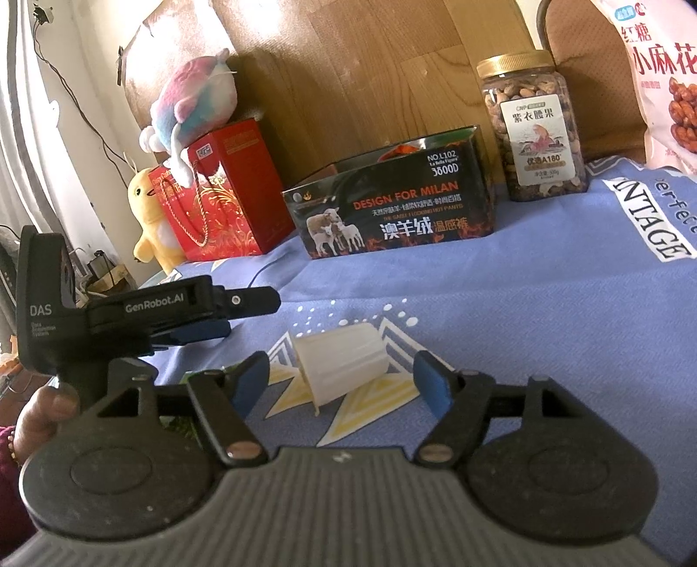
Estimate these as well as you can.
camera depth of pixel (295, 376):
20.3 cm
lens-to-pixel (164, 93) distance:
36.7 cm
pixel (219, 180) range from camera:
42.6 cm
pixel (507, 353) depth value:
14.6 cm
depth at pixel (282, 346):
23.6 cm
